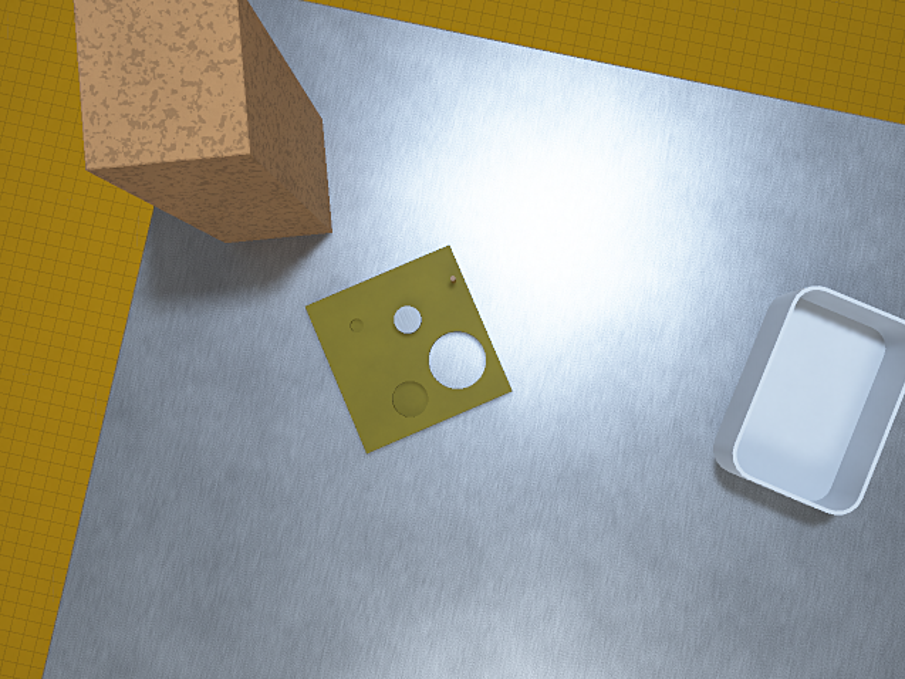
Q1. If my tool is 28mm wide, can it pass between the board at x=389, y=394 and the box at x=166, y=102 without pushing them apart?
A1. yes

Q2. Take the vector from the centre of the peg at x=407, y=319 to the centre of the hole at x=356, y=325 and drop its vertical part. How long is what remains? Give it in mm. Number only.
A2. 44

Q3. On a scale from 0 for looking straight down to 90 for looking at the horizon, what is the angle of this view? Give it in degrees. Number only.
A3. 4

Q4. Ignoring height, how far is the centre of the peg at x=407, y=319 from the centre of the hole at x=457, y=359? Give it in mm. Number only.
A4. 53

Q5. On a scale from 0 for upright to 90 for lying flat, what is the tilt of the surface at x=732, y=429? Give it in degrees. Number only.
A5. 1

